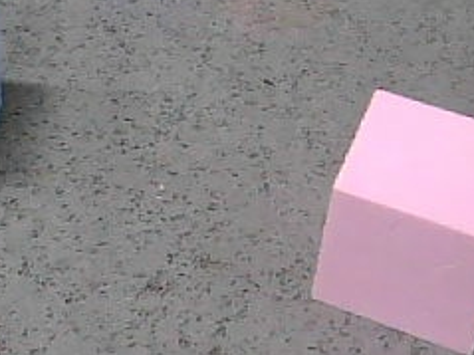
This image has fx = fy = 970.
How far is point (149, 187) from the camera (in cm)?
40.8
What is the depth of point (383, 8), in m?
0.531
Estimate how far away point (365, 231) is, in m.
0.338
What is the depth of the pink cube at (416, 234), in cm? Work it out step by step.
True size ≈ 8.2 cm
Edges: (387, 323), (457, 113)
Apparent size = sqrt((457 - 387)^2 + (323 - 113)^2) = 221 px
Depth = focal length * true size / apparent size = 970 * 8.2 / 221 = 36.0 cm
